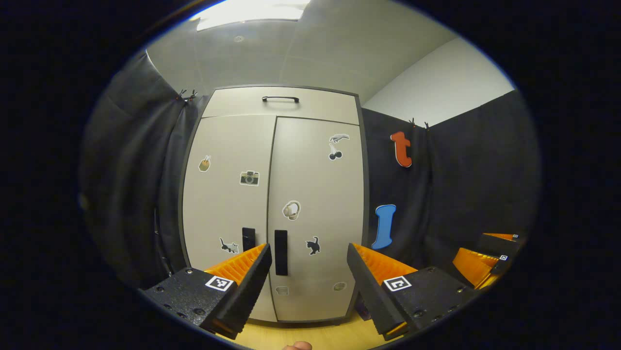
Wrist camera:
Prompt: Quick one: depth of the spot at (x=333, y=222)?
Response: It's roughly 34.4 centimeters from the lens.

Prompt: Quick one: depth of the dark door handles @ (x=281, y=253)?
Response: It's roughly 30.6 centimeters from the lens.

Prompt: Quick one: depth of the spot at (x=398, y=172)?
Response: It's roughly 68.6 centimeters from the lens.

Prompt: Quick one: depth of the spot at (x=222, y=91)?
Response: It's roughly 37.6 centimeters from the lens.

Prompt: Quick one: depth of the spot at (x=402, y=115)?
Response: It's roughly 112.5 centimeters from the lens.

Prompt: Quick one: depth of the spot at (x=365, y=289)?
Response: It's roughly 7.5 centimeters from the lens.

